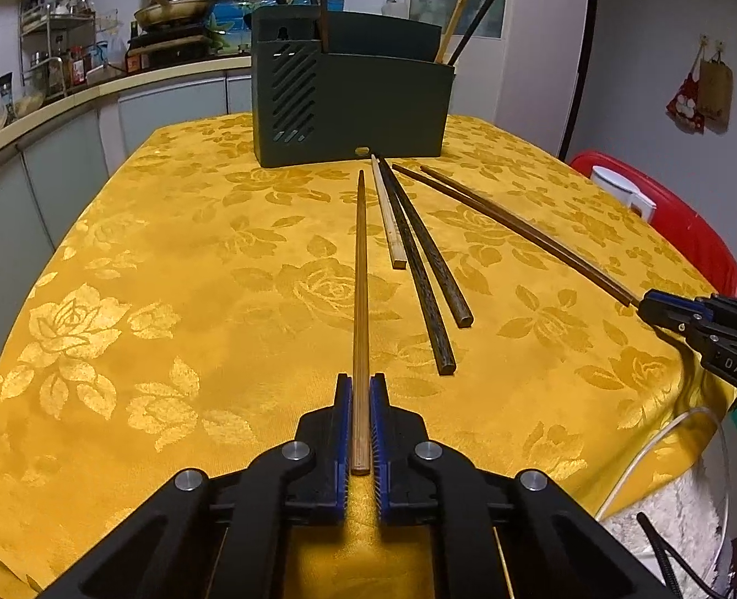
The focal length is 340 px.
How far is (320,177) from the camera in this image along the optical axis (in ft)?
0.96

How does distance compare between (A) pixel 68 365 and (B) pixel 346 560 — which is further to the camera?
(A) pixel 68 365

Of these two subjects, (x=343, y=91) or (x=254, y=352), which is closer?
(x=254, y=352)

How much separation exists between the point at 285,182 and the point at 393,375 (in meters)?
0.21

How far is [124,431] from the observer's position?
103 mm

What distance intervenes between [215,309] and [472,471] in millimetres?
140

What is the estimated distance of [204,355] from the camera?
138mm

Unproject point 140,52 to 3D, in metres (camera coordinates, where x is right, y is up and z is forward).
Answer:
(-0.745, 0.829, 0.708)

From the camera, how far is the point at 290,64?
244 mm

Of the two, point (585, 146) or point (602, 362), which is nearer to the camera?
point (602, 362)

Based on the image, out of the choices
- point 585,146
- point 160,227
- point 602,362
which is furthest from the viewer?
point 585,146

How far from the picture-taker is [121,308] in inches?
5.95

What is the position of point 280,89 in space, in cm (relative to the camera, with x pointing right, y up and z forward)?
(-7.8, 19.0, 25.8)

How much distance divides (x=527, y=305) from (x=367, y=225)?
0.390 feet

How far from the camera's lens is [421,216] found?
0.25 metres

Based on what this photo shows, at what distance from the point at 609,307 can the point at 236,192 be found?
0.991ft

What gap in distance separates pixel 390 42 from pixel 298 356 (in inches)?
13.68

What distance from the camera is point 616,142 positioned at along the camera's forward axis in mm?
1589

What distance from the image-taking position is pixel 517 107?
837 mm

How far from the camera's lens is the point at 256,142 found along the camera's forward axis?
0.32 m

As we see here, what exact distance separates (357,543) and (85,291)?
20.3 centimetres

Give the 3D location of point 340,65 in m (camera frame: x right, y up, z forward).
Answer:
(-0.024, 0.218, 0.262)

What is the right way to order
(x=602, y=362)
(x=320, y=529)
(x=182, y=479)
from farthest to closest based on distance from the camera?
(x=602, y=362), (x=320, y=529), (x=182, y=479)
